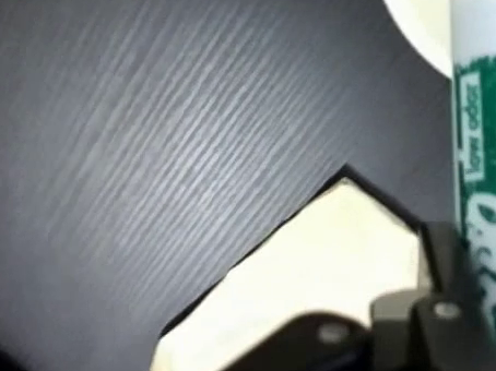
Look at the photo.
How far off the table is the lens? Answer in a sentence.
It's 11.6in up.
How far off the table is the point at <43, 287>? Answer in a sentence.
Its height is 0.0in.
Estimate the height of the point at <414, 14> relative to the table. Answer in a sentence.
Its height is 2.1in.
